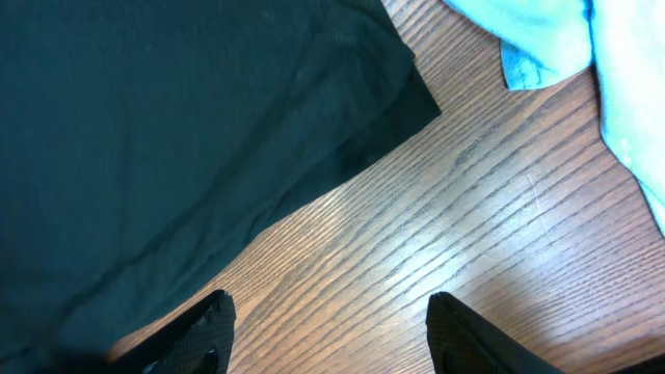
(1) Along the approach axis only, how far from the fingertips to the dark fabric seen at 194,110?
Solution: 14.2 centimeters
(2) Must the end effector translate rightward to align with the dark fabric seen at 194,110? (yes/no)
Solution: no
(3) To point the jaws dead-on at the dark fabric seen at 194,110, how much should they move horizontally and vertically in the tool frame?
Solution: 8.7 centimeters left; 2.6 centimeters up
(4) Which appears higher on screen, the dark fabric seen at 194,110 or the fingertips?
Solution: the dark fabric seen at 194,110
